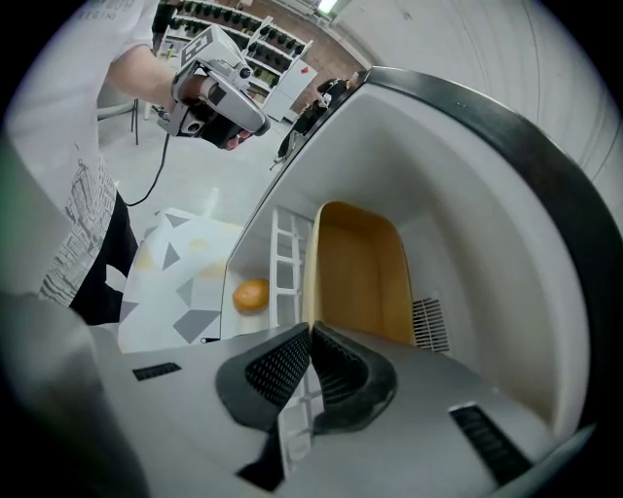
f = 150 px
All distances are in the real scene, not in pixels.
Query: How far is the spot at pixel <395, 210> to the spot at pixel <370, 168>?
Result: 8 centimeters
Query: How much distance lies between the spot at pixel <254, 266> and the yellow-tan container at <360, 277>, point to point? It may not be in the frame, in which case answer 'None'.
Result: 24 centimeters
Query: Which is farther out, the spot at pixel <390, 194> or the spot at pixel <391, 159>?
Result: The spot at pixel <390, 194>
